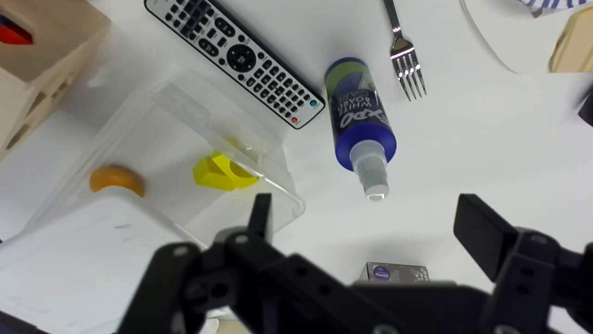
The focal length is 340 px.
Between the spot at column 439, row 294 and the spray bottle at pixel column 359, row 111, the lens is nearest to the spot at column 439, row 294.
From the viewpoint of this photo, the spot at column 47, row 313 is 48.2 cm away.
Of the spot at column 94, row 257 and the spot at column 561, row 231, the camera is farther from the spot at column 561, row 231.
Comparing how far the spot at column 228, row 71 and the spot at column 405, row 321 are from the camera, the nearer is the spot at column 405, row 321.
